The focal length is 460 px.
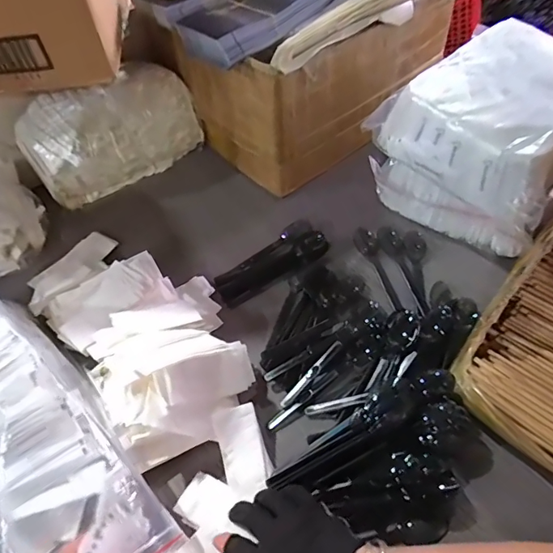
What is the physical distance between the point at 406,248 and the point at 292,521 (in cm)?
39.6

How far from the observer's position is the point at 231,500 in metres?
0.46

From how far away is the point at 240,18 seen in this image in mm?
606

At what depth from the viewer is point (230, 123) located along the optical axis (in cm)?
69.0

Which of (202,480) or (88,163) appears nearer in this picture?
(202,480)

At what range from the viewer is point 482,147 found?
0.52 m

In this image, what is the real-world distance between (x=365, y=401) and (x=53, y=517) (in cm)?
33.9

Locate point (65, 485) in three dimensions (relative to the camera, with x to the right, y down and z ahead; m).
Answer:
(-0.207, 0.206, 0.454)

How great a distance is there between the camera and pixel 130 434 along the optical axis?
477 mm

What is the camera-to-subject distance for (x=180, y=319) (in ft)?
1.79

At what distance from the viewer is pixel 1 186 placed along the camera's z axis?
688 mm

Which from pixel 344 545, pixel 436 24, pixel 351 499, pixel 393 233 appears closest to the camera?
pixel 344 545

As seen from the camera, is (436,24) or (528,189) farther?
(436,24)

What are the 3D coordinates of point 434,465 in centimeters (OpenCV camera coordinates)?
(16.5, 19.8, 46.4)

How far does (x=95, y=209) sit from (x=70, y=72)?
8.79 inches

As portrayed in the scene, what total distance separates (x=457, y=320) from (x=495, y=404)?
0.389 ft

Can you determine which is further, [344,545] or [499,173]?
[499,173]

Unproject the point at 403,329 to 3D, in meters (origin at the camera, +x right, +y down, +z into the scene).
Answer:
(0.149, 0.062, 0.526)

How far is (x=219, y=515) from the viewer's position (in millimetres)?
451

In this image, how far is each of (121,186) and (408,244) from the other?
47.2cm

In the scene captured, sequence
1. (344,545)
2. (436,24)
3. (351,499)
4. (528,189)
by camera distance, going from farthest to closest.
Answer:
1. (436,24)
2. (528,189)
3. (351,499)
4. (344,545)

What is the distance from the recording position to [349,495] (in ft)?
1.47

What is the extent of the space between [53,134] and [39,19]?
173 millimetres
